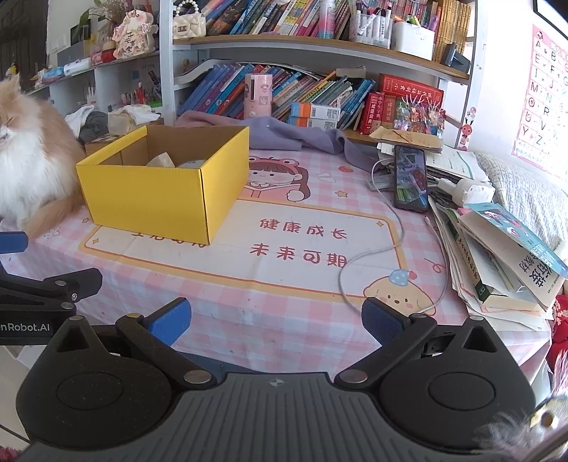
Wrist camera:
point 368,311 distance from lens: 0.116 m
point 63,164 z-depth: 0.392 m
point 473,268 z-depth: 0.330 m
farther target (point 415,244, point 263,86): point 263,86
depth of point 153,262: 0.340 m
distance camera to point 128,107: 0.619 m
